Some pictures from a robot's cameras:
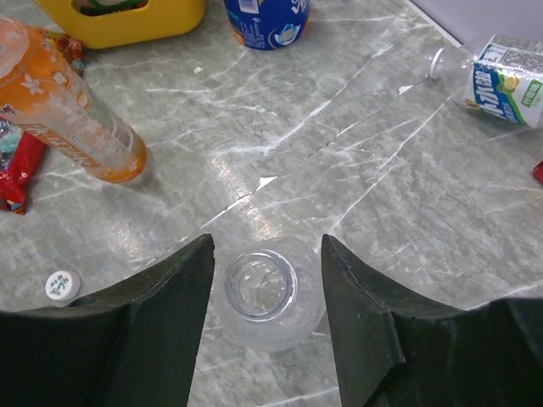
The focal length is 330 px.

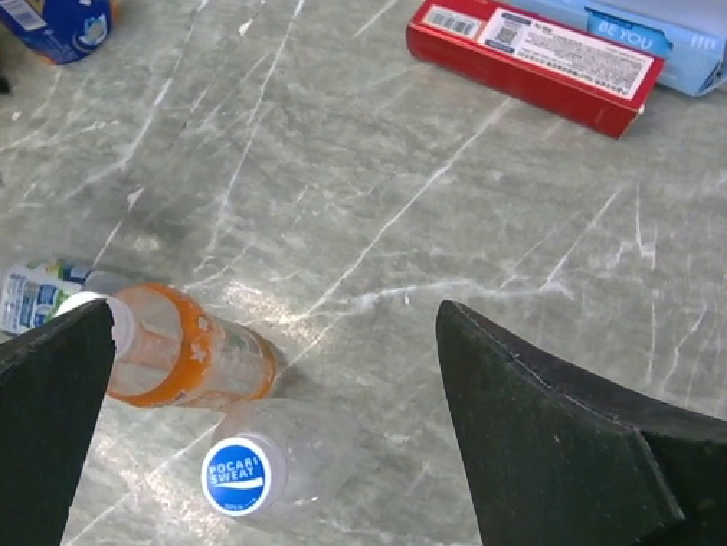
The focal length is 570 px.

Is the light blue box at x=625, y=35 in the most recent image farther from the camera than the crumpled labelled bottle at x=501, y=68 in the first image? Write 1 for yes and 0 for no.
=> 1
